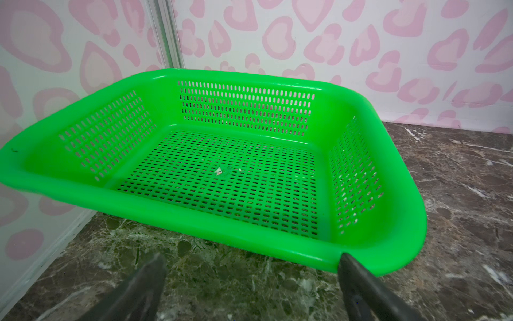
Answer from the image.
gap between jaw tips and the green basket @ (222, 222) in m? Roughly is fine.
0.03 m
